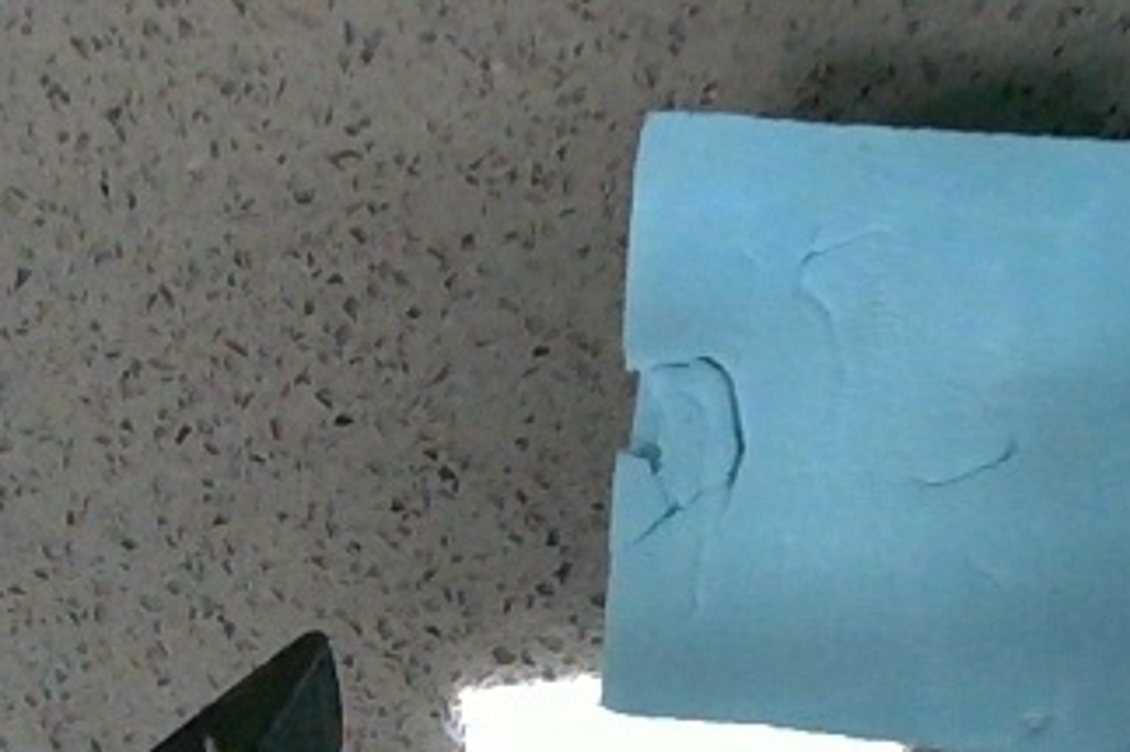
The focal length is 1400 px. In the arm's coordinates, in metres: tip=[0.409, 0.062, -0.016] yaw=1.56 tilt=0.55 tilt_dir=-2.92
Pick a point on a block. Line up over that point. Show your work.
Block: at (918, 351)
Spot straight below the gripper: (905, 597)
Gap right in the picture ≈ 0.001 m
Gap up in the picture ≈ 0.024 m
Picture right, in the arm's axes = (cos(yaw), sin(yaw)) = (cos(1.56), sin(1.56)) = (0.011, 1.000)
Picture up, in the arm's axes = (-sin(yaw), cos(yaw)) = (-1.000, 0.011)
Move = gap right * picture right + gap up * picture up = 0.001 * (0.011, 1.000) + 0.024 * (-1.000, 0.011) = (-0.024, 0.001) m
Target = tip + move = (0.409, 0.062) + (-0.024, 0.001) = (0.385, 0.063) m
Length of the move = sqrt((-0.024)^2 + 0.001^2) = 0.024 m
Lined up to begin with (within 0.02 m)? 0.024 >= 0.02, so no
